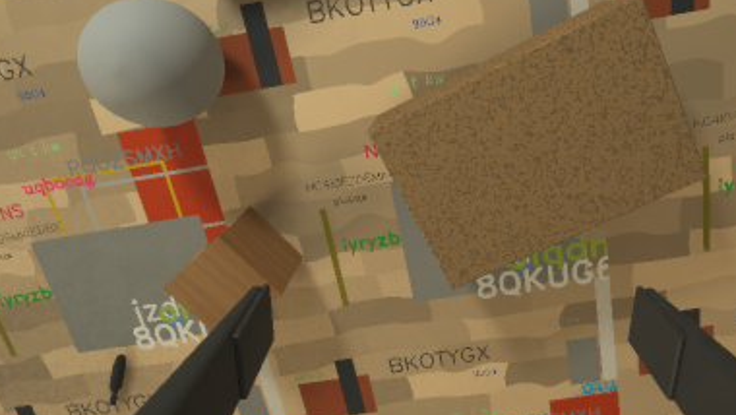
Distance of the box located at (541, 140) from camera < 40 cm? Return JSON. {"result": true}
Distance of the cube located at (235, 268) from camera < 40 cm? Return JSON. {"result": true}
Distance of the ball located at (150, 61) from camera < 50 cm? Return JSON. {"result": true}
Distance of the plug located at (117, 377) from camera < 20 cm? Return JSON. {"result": false}
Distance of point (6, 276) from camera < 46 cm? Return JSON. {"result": true}
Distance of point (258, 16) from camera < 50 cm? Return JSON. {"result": true}
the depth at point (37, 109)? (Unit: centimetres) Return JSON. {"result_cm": 27.3}
